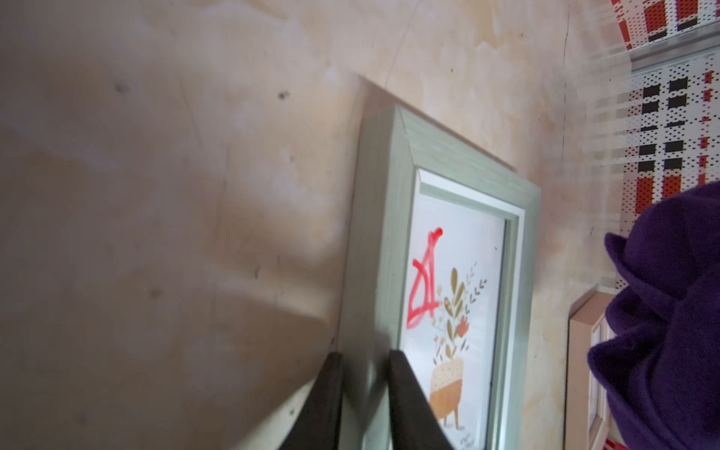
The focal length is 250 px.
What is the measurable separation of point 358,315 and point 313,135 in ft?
0.211

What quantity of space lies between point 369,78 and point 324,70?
0.070ft

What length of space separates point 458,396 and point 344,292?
100mm

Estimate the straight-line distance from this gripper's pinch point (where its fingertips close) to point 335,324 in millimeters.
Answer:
18

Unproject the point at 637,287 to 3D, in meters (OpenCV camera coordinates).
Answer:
(0.166, 0.037, 0.151)

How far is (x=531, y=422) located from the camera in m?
0.237

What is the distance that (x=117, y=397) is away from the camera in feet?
0.210

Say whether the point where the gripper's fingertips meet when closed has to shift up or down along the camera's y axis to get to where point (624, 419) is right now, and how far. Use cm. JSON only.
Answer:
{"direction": "down", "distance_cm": 5.6}

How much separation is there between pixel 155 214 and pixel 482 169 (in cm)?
13.5

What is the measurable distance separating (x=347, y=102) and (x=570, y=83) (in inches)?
11.70

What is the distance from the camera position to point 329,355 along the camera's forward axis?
0.090 metres

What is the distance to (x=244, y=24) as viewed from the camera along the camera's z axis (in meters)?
0.077

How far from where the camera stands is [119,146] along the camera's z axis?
2.44 inches

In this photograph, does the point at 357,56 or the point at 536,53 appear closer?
the point at 357,56

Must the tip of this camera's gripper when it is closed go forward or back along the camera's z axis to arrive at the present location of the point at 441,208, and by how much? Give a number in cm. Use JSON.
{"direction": "forward", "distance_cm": 3.1}

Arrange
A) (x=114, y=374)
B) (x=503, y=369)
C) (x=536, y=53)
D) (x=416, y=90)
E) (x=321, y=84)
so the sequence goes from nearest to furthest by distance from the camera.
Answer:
(x=114, y=374)
(x=321, y=84)
(x=416, y=90)
(x=503, y=369)
(x=536, y=53)

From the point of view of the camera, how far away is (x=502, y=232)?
164 millimetres

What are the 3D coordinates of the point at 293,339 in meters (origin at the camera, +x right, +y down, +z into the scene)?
(-0.025, 0.040, 0.092)

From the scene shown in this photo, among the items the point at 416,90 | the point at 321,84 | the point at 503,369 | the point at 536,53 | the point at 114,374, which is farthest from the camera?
the point at 536,53

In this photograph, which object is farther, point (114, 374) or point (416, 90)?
point (416, 90)

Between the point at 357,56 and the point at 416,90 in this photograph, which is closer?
the point at 357,56

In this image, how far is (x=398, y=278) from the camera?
9.5 centimetres

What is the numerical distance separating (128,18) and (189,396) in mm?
96

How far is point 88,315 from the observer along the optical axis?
6.0 centimetres

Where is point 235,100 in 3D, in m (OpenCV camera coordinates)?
(-0.039, -0.035, 0.077)

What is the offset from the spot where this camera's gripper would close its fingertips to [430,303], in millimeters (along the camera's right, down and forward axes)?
(33, -14, 28)

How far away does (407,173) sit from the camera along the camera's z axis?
9.7 cm
